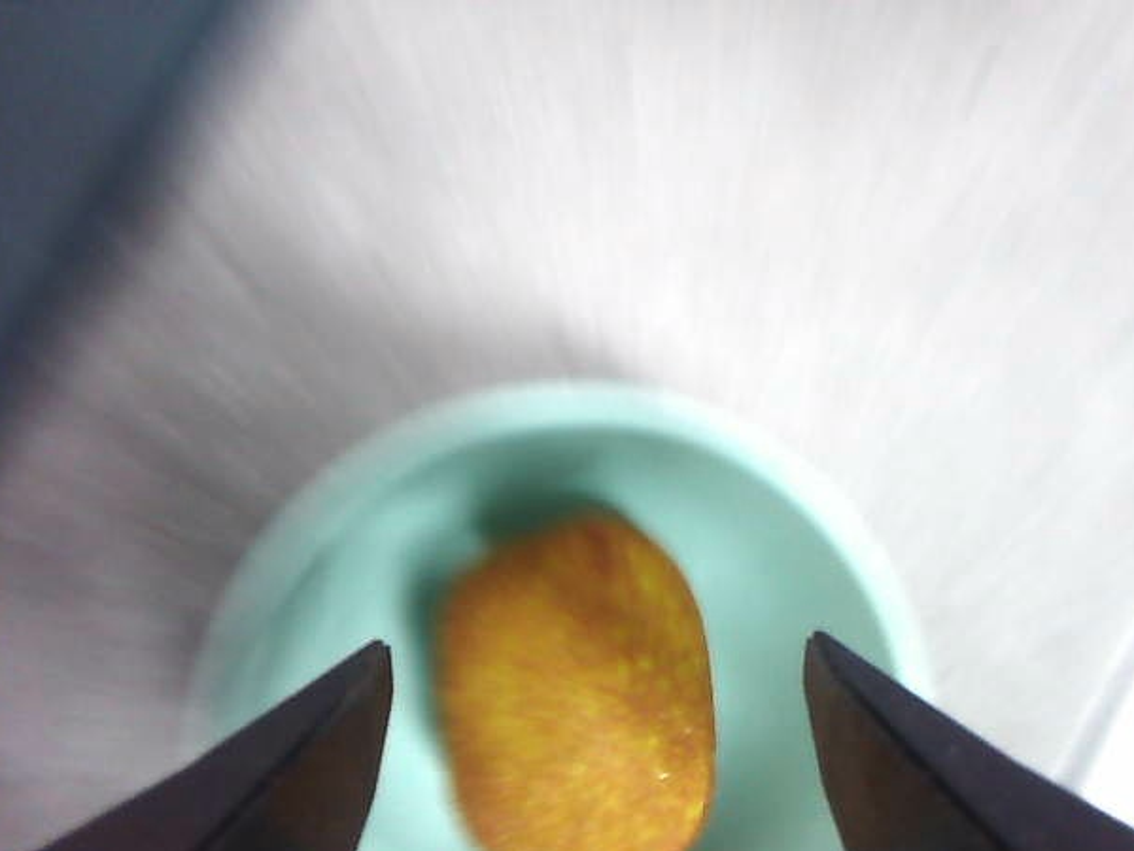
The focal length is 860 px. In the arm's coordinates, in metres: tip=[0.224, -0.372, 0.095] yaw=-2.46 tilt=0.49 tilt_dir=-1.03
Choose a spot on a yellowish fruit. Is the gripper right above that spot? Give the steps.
Yellowish fruit: at (577, 702)
Where the gripper would land: (595, 641)
Error right in the picture ≈ -0.003 m
Error up in the picture ≈ -0.010 m
Picture right, in the arm's axes = (cos(yaw), sin(yaw)) = (cos(-2.46), sin(-2.46)) = (-0.777, -0.630)
Picture up, in the arm's axes = (-sin(yaw), cos(yaw)) = (0.630, -0.777)
Move = error right · picture right + error up · picture up = -0.003 · (-0.777, -0.630) + (-0.010) · (0.630, -0.777) = (-0.004, 0.010) m
Target = tip + move = (0.224, -0.372) + (-0.004, 0.010) = (0.220, -0.362) m
Distance to move = √((-0.004)² + 0.010²) = 0.011 m
Lined up (within 0.02 m)? 0.011 < 0.02, so yes
